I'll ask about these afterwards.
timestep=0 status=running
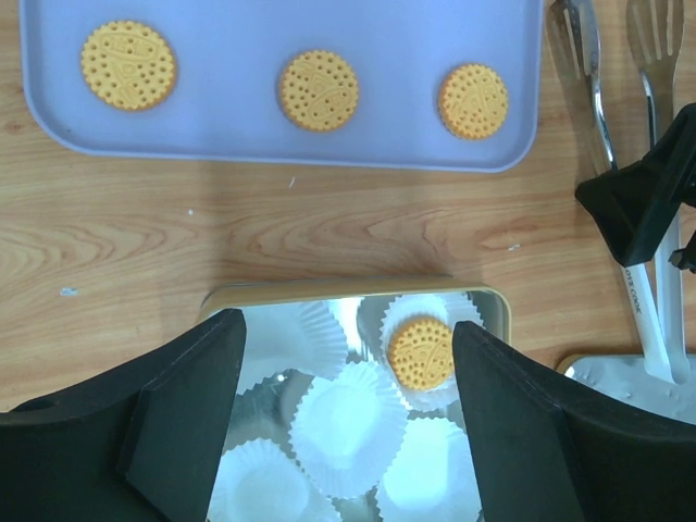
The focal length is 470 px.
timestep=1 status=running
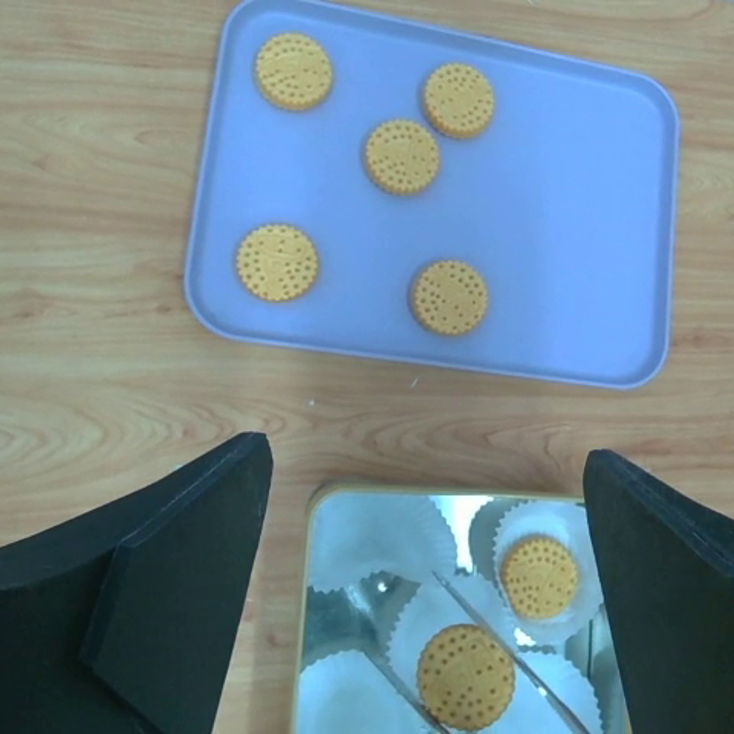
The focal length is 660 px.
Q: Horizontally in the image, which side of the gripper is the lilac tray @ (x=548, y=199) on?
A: right
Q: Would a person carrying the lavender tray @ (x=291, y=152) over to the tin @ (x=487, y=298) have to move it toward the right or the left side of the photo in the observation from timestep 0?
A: right
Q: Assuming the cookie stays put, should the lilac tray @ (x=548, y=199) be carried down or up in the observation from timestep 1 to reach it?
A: up
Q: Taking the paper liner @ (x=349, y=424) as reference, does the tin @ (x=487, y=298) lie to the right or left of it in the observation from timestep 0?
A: right
